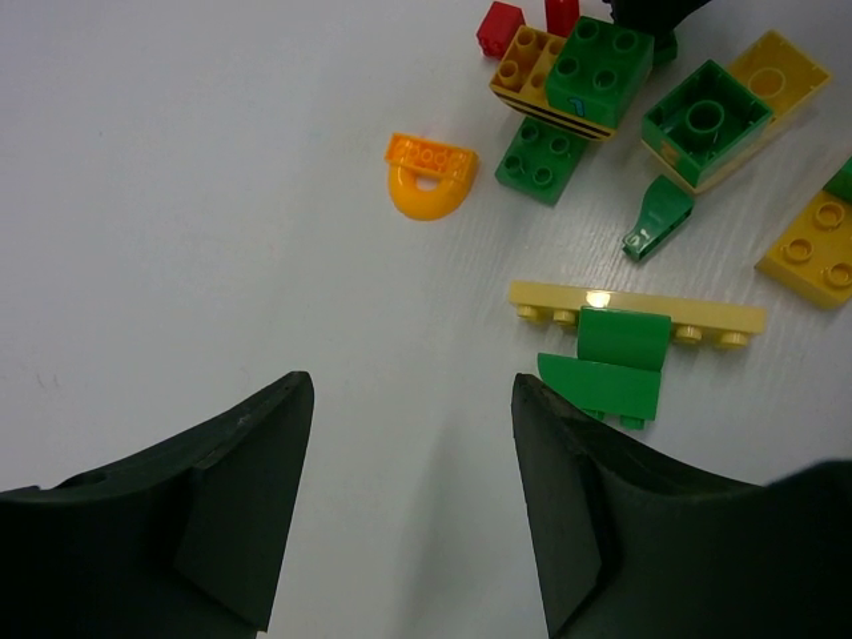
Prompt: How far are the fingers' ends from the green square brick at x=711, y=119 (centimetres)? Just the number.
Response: 15.6

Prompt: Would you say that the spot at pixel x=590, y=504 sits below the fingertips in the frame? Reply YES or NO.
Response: YES

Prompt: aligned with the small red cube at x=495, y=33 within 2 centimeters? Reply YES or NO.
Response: NO

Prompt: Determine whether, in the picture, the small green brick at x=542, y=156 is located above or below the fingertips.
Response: above

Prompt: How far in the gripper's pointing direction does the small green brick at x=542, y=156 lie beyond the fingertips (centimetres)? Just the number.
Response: 13.5

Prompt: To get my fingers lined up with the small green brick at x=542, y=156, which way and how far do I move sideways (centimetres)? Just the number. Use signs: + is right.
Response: +5.9

